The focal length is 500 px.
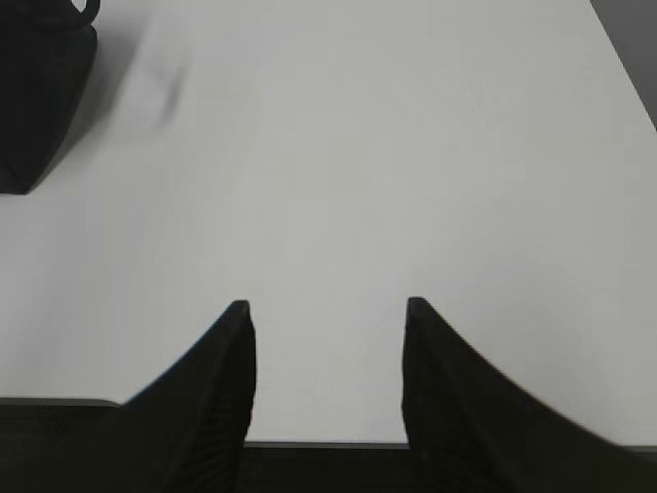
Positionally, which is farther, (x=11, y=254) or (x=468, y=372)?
(x=11, y=254)

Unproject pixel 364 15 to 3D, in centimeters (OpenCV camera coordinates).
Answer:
(3.6, -22.7, 54.3)

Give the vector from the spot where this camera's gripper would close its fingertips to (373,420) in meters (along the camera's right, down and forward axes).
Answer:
(0.027, 0.094, 0.194)

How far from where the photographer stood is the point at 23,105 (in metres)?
0.391

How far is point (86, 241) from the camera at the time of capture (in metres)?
0.388

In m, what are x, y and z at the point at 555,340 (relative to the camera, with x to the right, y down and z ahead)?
(0.151, 0.076, 0.341)

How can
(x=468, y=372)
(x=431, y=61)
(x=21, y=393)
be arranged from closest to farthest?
(x=468, y=372), (x=21, y=393), (x=431, y=61)

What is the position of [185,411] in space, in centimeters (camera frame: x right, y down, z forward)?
(-2.1, 2.7, 7.4)

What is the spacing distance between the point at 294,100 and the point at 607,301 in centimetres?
30.8

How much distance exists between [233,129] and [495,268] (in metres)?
0.252

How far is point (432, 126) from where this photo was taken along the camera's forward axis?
1.487ft

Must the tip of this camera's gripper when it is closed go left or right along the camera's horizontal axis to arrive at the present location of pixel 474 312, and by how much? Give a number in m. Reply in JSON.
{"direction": "right", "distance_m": 0.102}

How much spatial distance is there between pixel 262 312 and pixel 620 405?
9.37 inches

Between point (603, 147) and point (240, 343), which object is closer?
point (240, 343)

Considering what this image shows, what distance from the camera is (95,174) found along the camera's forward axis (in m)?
0.425

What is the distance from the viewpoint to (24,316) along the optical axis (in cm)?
35.5

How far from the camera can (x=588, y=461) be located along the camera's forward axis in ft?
0.198

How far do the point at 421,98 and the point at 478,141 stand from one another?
7.1 centimetres

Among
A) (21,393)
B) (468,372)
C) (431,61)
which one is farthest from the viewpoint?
(431,61)

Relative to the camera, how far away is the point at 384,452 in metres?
0.305

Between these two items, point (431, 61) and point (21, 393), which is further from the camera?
point (431, 61)

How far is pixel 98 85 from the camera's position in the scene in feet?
1.591

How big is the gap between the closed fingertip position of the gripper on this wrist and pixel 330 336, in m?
0.230

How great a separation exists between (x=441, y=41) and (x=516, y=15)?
95 millimetres

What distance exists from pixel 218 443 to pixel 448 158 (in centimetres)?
37.9

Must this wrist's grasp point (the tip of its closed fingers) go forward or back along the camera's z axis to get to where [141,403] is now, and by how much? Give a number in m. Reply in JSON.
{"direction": "back", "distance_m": 0.044}

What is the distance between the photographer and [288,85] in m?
0.483
